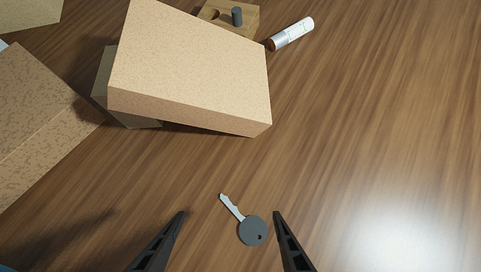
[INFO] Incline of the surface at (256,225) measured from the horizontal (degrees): 0
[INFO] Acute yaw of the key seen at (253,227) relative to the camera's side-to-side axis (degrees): 56
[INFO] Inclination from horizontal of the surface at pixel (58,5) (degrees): 90
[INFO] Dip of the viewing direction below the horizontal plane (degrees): 65
